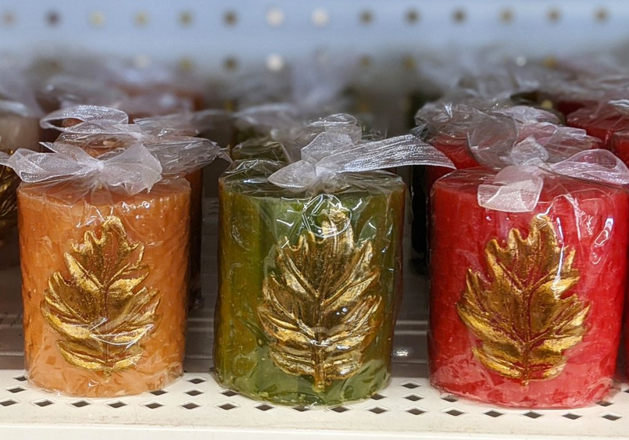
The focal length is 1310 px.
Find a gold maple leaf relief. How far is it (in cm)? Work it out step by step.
Location: (322, 303)
Opposite edges: (314, 385), (335, 208)
Span in the image = √((335 - 314)² + (385 - 208)²) = 178 px
True span ≈ 6.9 cm
Depth = focal length × true span / span in the image = 1310 × 6.9 / 178 = 50.8 cm
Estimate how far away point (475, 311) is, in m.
0.513
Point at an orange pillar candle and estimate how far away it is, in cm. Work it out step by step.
Location: (102, 269)
Opposite edges: (83, 151), (111, 396)
Span in the image = √((111 - 83)² + (396 - 151)²) = 247 px
True span ≈ 9.8 cm
Depth = focal length × true span / span in the image = 1310 × 9.8 / 247 = 52.0 cm
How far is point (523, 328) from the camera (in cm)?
50.8
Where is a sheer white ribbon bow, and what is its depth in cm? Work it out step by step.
Location: (354, 158)
Opposite edges: (268, 177), (445, 154)
Span in the image = √((445 - 268)² + (177 - 154)²) = 178 px
True span ≈ 7.2 cm
Depth = focal length × true span / span in the image = 1310 × 7.2 / 178 = 53.0 cm
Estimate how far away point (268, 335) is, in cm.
51.6
